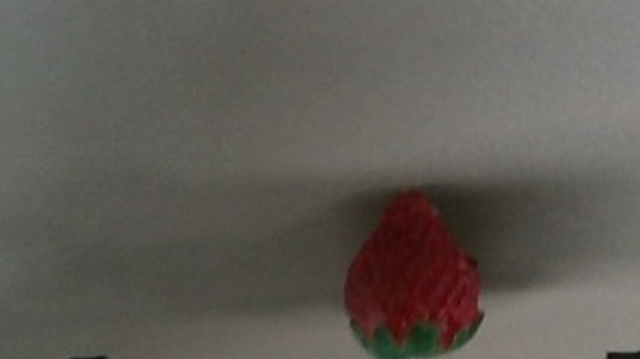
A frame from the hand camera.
Q1. How broad is the red strawberry, in cm?
A1. 2.9

